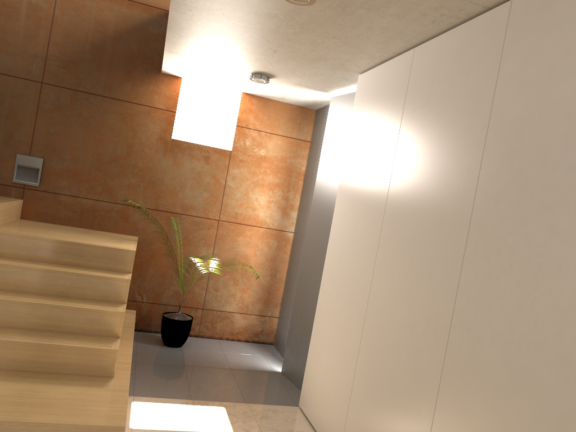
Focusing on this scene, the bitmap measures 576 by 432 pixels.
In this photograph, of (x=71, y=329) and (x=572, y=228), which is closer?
(x=572, y=228)

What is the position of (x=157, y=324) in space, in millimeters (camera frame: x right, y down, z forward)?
(-1294, 1076, 4956)

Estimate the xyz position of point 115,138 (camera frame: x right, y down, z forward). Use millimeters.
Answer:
(-1640, -733, 4729)

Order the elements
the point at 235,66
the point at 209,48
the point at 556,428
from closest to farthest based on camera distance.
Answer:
the point at 556,428 < the point at 209,48 < the point at 235,66

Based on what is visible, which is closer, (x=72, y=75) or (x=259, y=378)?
(x=259, y=378)

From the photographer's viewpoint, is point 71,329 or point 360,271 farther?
point 71,329

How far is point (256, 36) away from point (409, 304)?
6.41 feet

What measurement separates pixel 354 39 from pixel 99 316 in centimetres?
244

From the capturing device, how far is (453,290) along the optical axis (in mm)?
2167

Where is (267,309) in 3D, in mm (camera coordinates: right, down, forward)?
(-216, 986, 5252)

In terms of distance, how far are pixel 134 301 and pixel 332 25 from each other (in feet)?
10.9

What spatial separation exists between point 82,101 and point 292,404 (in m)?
3.27

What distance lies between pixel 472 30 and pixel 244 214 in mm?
3179

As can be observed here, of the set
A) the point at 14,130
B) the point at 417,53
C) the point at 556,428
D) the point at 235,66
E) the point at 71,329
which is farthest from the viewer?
the point at 14,130

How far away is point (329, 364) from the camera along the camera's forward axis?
10.8ft

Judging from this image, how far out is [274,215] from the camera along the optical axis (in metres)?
5.20

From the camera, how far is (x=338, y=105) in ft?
14.1

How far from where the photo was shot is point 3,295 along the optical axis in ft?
10.8

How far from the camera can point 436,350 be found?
7.23 ft

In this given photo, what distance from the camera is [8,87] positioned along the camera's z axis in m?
4.46

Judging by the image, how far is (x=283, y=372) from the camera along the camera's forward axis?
444cm

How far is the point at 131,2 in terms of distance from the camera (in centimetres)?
469

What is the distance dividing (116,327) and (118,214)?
1647 mm
